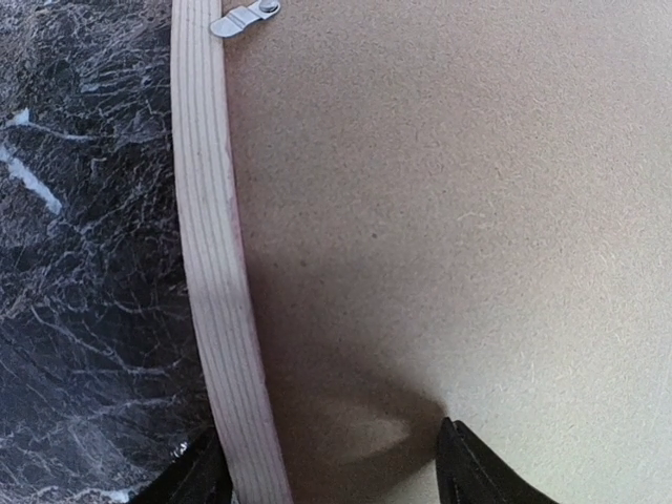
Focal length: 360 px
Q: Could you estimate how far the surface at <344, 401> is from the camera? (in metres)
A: 0.10
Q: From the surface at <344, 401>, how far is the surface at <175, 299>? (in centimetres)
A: 6
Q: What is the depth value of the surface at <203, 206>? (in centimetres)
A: 9
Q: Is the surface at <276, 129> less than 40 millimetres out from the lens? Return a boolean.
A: false
